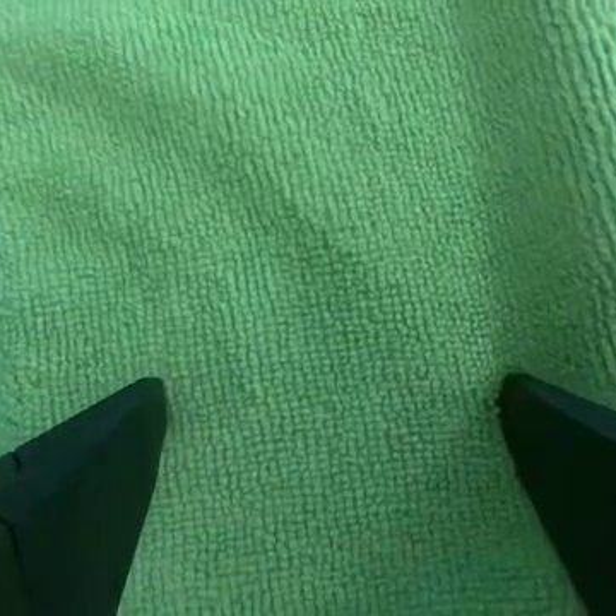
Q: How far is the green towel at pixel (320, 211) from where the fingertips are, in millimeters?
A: I'd put it at 38mm.
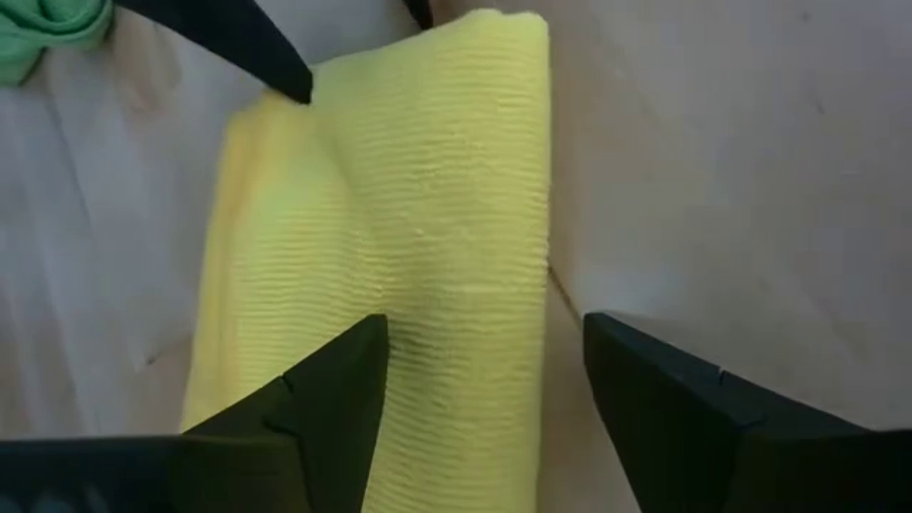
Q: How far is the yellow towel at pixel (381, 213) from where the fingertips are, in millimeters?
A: I'd put it at 42mm.
